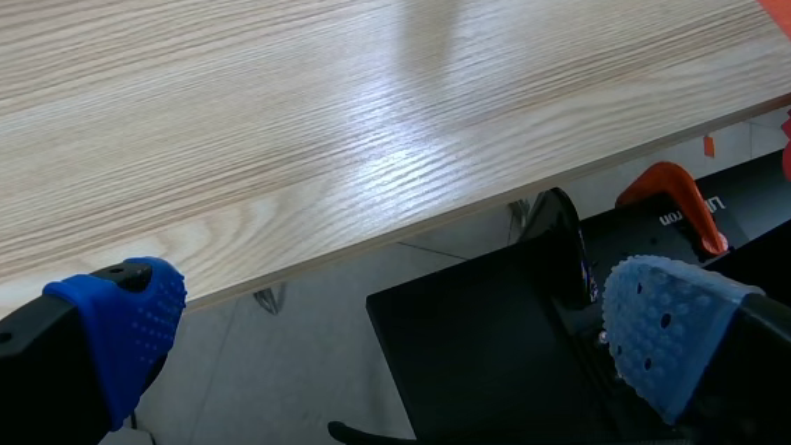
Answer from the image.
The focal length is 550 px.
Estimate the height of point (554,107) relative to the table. 0.0 centimeters.
